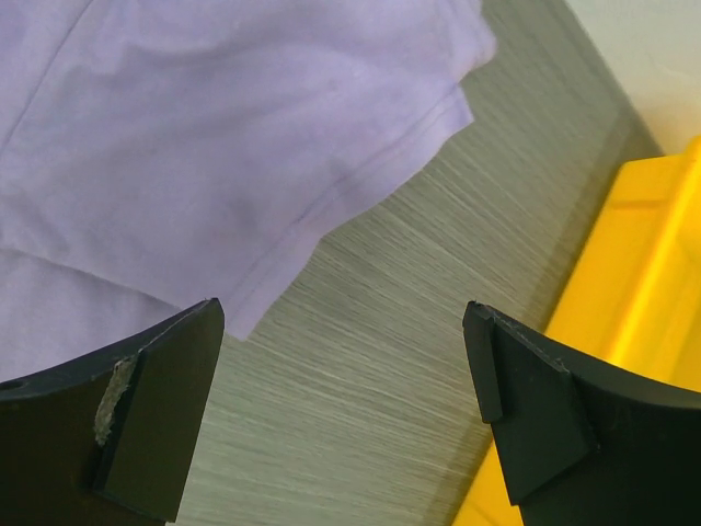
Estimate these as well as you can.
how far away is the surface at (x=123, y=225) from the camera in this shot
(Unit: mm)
180 mm.

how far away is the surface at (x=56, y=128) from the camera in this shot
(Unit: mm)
164 mm.

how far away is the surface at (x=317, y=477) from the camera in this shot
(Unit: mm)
245 mm.

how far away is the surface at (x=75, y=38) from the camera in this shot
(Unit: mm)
164 mm.

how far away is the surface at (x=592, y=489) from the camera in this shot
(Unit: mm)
75 mm.

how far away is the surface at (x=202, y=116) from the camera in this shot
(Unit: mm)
190 mm.

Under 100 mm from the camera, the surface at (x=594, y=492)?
Yes.

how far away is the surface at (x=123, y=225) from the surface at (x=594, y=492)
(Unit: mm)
184 mm.

